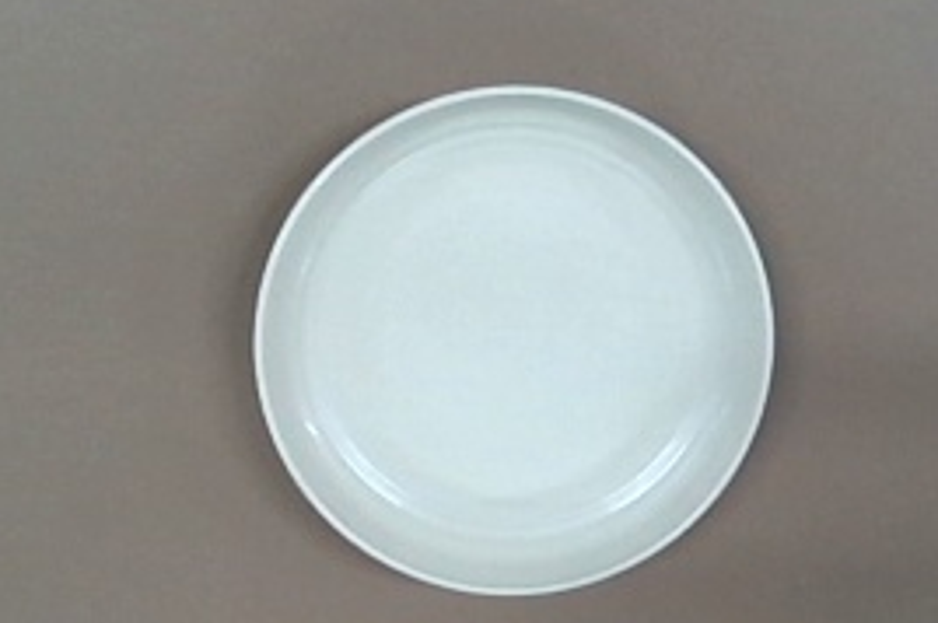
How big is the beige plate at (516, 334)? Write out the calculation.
Actual size ≈ 20.0 cm
Opposite edges: (253, 343), (775, 343)
Size in pixels = 775 − 253 = 522 px
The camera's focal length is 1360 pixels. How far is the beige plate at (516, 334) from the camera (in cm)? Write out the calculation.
Depth = focal length × actual size / size in pixels = 1360 × 20.0 / 522 = 52.1 cm
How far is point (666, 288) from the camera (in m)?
0.534
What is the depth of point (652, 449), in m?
0.551
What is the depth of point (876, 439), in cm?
56.3
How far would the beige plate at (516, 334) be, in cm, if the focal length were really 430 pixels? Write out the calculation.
Depth = focal length × actual size / size in pixels = 430 × 20.0 / 522 = 16.5 cm
